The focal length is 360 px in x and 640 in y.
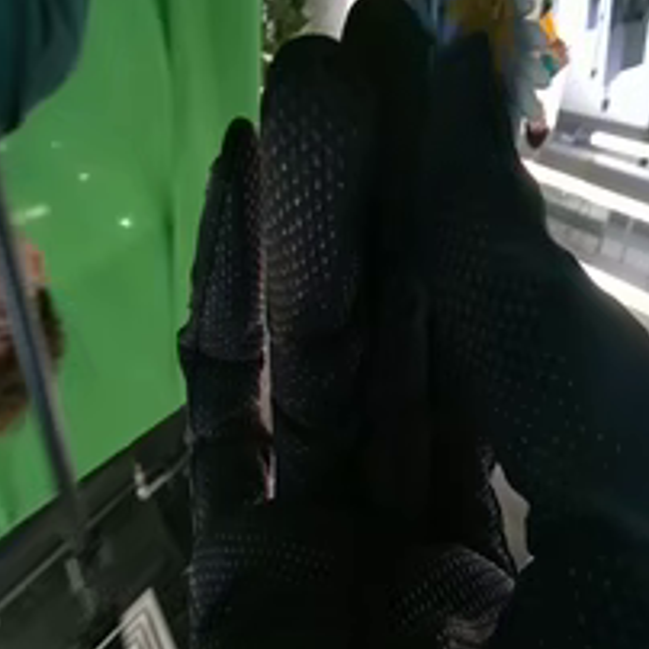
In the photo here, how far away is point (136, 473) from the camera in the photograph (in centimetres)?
228.8

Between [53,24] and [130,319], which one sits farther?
[130,319]

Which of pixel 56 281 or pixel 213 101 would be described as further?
pixel 213 101

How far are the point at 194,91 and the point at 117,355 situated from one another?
585mm

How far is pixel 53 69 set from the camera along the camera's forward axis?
28.65 inches

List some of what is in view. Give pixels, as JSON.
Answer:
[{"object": "flower", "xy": [528, 53]}]

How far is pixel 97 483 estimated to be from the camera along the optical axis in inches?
92.91

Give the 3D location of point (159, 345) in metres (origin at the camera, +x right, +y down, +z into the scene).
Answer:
(-0.612, 0.044, 1.364)

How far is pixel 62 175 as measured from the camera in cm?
104.7

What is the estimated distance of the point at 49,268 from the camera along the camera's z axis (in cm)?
107.3

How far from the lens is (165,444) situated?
8.138ft

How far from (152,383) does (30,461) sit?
0.370 meters

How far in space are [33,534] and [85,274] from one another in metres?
1.682

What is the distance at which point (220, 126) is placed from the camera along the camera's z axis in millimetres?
1425

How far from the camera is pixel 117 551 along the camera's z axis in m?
2.135

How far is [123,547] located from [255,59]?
1.742 m

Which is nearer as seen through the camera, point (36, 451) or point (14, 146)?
point (14, 146)

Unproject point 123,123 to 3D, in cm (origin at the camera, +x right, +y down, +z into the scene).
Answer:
(-62.7, -35.4, 115.2)
